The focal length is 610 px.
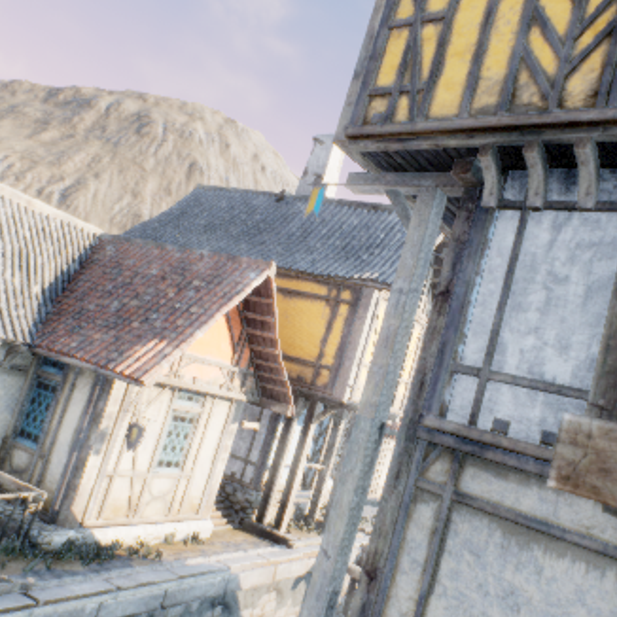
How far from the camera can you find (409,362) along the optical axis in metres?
18.4

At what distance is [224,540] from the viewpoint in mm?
14827

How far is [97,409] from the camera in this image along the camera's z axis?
11.9m

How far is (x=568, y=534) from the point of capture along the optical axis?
4.88m

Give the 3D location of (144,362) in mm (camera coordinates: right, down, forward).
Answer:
(-2888, 975, 11320)

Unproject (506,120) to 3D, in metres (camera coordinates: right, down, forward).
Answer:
(1.95, -1.84, 5.76)

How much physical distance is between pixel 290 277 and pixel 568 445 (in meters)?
15.7

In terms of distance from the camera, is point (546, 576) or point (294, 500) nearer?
point (546, 576)

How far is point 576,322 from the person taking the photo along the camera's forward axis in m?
5.38

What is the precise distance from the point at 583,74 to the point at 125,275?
1115 centimetres

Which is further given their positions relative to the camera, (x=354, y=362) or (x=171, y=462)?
(x=354, y=362)

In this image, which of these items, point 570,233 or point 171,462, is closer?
point 570,233

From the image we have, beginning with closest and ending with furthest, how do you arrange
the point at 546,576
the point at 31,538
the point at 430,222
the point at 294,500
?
the point at 546,576
the point at 430,222
the point at 31,538
the point at 294,500

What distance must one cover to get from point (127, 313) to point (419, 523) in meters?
8.72

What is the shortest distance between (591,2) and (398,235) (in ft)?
37.8

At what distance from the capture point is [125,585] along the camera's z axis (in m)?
10.3

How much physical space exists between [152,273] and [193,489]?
501 cm

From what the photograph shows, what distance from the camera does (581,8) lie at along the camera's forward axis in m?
5.59

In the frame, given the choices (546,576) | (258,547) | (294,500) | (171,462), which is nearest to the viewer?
(546,576)

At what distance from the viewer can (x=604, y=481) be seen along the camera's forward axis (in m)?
1.37

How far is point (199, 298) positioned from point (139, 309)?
4.19 feet

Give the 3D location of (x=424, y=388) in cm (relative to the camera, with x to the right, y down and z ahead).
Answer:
(128, 87, 644)

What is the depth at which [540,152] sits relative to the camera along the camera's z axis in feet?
18.7
